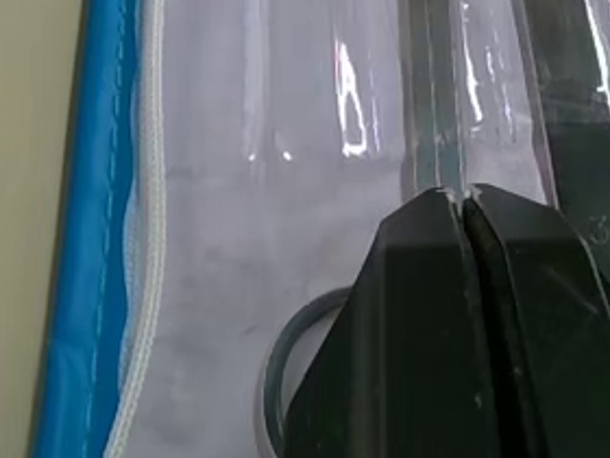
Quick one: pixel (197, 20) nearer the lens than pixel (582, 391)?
No
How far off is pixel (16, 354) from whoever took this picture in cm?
In camera coordinates, pixel (16, 354) has a depth of 12.1 cm.
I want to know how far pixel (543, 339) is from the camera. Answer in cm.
Along the camera's viewing axis, pixel (543, 339) is 6.6 cm out.
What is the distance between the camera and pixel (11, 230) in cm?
Measured from the camera, pixel (11, 230) is 12.9 cm away.
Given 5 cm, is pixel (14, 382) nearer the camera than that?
No
